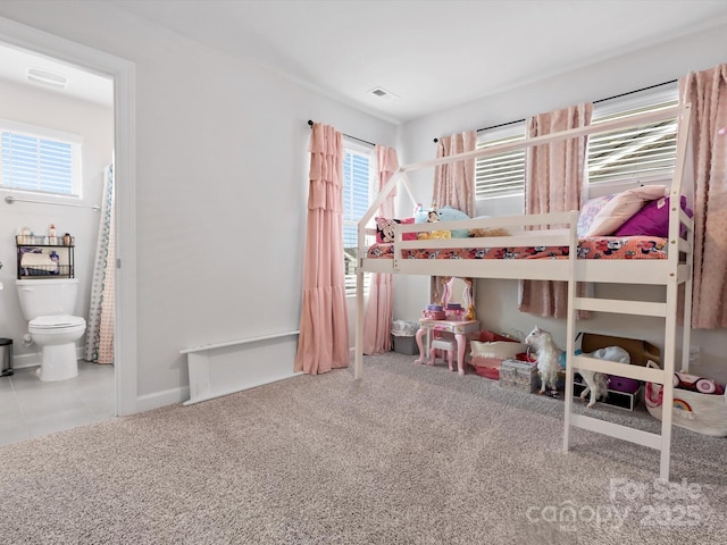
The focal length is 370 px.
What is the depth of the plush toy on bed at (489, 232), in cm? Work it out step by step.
Endpoints: (469, 233), (509, 232)
True size ≈ 27.0 cm
Size in the image = √((509 - 469)² + (233 - 232)²) = 40 px
Distance = focal length · true size / size in the image = 370 · 27.0 / 40 = 249.8 cm
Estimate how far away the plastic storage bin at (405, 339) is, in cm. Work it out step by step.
Endpoints: (404, 320), (404, 354)
True size ≈ 32.9 cm
Size in the image = 354 - 320 = 34 px
Distance = focal length · true size / size in the image = 370 · 32.9 / 34 = 358.0 cm
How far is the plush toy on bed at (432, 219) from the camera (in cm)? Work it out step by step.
Endpoints: (417, 234), (451, 234)
True size ≈ 24.2 cm
Size in the image = 451 - 417 = 34 px
Distance = focal length · true size / size in the image = 370 · 24.2 / 34 = 263.4 cm
